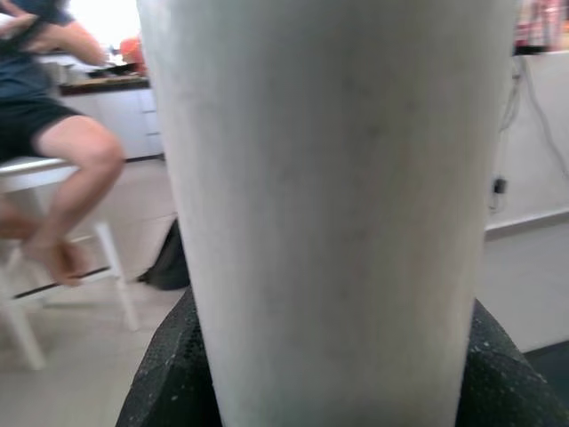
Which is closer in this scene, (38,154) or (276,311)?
(276,311)

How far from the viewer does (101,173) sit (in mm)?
961

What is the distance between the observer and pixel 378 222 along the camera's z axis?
51mm

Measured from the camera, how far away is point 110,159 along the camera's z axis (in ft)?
3.163

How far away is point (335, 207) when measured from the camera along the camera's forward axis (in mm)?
51

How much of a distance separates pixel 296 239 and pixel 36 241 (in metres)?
1.160

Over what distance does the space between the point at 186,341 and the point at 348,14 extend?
0.183 feet

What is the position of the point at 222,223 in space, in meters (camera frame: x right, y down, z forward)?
(-0.009, 0.002, 0.057)

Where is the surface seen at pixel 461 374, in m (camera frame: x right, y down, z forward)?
(0.030, 0.028, 0.062)

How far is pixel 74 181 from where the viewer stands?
3.113 feet

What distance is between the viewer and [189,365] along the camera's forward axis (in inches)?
2.40

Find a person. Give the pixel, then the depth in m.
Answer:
(53, 133), 0.915 m

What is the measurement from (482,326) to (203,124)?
0.194 ft

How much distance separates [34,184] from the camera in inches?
36.57

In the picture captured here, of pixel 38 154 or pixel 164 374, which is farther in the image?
pixel 38 154

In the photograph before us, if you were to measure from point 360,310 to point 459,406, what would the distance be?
0.027 meters

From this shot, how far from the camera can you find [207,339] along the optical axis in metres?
0.061
